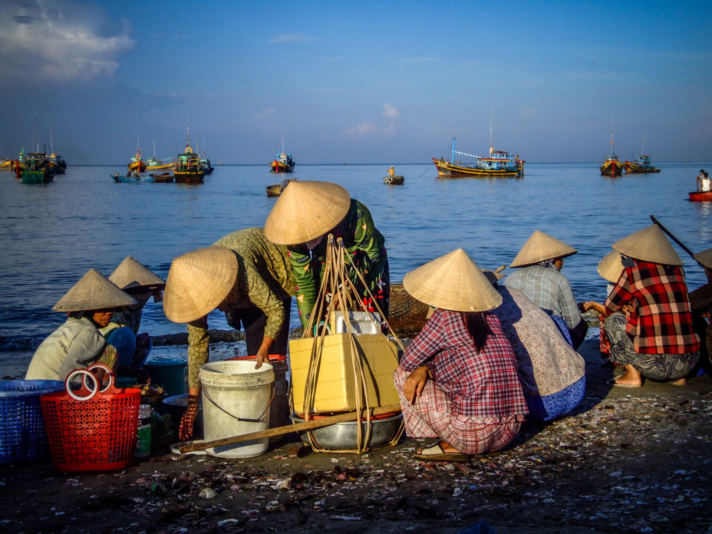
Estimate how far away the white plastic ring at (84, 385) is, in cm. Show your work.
Edge pixels: (65, 384), (99, 384)
Actual size ≈ 16.8 cm
Size in the image = 99 − 65 = 34 px
Focal length ≈ 650 px
Distance = focal length × actual size / size in the image = 650 × 16.8 / 34 = 321.2 cm
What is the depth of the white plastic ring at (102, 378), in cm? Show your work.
Edge pixels: (90, 364), (106, 392)
Actual size ≈ 16.4 cm
Size in the image = √((106 − 90)² + (392 − 364)²) = 32 px
Distance = focal length × actual size / size in the image = 650 × 16.4 / 32 = 333.1 cm
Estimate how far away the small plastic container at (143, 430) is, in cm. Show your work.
Edge pixels: (147, 404), (142, 457)
Actual size ≈ 28.9 cm
Size in the image = √((147 − 142)² + (457 − 404)²) = 53 px
Distance = focal length × actual size / size in the image = 650 × 28.9 / 53 = 354.4 cm
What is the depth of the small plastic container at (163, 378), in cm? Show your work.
Edge pixels: (143, 366), (187, 366)
Actual size ≈ 33.2 cm
Size in the image = 187 − 143 = 44 px
Distance = focal length × actual size / size in the image = 650 × 33.2 / 44 = 490.5 cm
